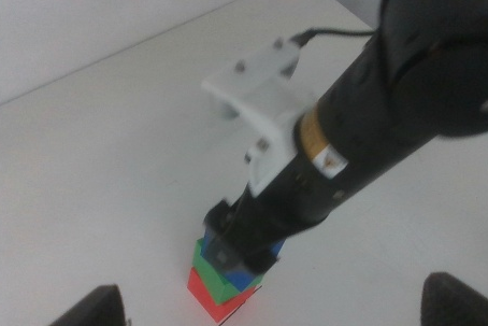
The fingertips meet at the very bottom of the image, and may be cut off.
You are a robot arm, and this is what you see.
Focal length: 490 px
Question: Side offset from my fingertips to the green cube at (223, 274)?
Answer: Left by 1.4 inches

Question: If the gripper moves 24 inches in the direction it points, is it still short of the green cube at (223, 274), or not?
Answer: No

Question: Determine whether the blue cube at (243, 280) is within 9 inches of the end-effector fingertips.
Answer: No

